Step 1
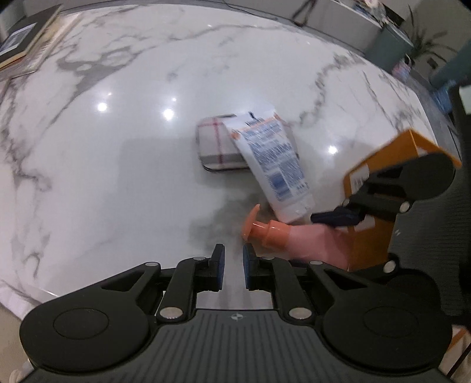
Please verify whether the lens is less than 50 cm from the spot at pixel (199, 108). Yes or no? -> yes
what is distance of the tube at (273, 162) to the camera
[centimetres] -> ~20.1 cm
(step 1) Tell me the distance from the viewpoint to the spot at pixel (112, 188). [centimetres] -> ~19.7 cm
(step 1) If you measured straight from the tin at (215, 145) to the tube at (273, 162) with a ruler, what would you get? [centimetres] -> ~6.0 cm
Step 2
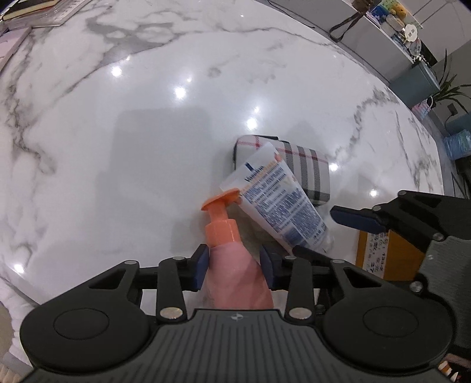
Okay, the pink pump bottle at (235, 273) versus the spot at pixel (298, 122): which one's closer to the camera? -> the pink pump bottle at (235, 273)
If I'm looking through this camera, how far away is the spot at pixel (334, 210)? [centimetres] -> ~18.6 cm
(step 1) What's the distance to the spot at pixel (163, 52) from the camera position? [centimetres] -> ~27.4 cm
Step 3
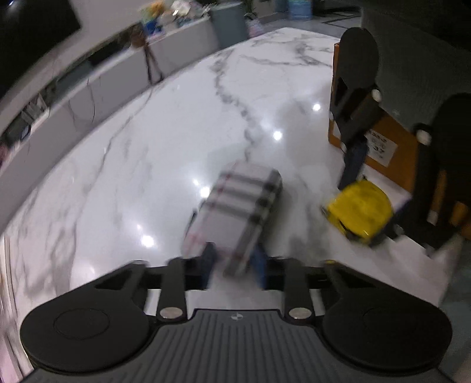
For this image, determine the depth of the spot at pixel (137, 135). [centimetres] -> ~32.5 cm
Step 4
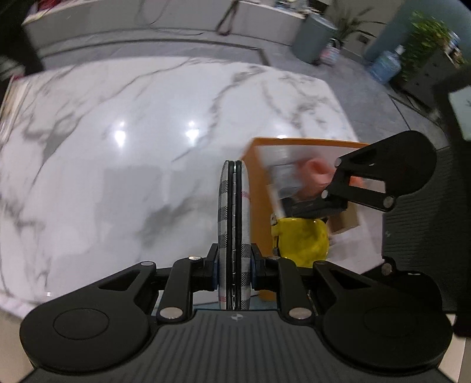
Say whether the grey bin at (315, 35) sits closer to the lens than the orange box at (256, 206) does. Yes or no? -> no
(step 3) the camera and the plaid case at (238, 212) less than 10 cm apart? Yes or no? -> no
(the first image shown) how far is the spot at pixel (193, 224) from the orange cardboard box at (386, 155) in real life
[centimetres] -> ~20.5 cm
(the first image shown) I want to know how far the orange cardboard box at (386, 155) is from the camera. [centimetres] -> ~18.2 cm
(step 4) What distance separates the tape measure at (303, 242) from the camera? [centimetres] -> ~18.2 cm
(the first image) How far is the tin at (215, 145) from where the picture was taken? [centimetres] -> ~21.2 cm
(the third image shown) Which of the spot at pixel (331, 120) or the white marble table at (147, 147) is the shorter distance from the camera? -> the spot at pixel (331, 120)
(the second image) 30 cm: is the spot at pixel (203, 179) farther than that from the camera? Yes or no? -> no
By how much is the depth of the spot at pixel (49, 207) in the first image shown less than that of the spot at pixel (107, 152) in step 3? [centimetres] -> 14.9 cm
